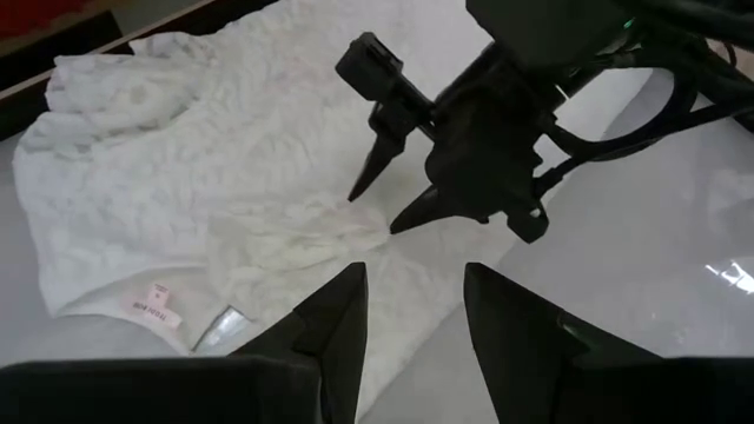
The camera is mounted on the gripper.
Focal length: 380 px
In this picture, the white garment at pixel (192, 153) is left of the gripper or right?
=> left
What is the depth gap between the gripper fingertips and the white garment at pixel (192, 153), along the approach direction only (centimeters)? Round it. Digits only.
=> 23
